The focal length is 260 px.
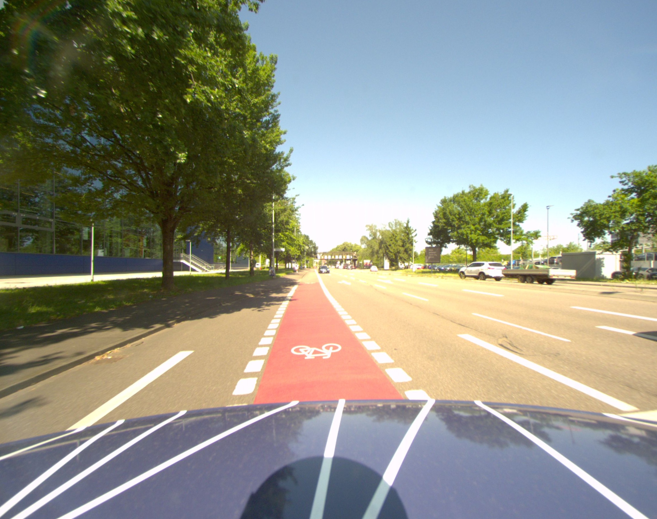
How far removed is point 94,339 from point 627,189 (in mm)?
32681

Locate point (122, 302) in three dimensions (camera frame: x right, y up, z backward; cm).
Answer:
(-858, -182, -1158)

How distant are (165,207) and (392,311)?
41.0ft

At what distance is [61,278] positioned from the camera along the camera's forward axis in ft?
69.7

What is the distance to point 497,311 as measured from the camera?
8404 millimetres

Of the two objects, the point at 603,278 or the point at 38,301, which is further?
the point at 603,278

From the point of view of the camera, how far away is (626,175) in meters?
19.5

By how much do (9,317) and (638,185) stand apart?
116ft

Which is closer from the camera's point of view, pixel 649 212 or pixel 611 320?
pixel 611 320

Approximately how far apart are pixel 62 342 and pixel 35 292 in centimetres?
1071

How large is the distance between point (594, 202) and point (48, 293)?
34853mm

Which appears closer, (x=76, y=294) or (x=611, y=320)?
(x=611, y=320)

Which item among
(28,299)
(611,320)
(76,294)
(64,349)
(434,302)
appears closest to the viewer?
(64,349)

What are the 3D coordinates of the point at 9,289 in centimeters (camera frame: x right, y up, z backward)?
(-1550, -151, -1381)

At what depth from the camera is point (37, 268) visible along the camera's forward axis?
73.0 ft

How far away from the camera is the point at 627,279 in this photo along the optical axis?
782 inches

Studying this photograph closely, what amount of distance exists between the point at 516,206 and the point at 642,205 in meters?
21.2

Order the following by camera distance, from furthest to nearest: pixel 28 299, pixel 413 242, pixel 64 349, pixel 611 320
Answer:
pixel 413 242 → pixel 28 299 → pixel 611 320 → pixel 64 349

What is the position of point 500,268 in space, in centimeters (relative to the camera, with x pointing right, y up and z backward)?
(1482, -75, -2188)

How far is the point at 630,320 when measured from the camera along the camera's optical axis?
6463 millimetres

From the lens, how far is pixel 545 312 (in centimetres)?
804

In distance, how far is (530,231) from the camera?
3555 cm

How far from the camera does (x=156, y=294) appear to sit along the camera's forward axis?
13863 millimetres
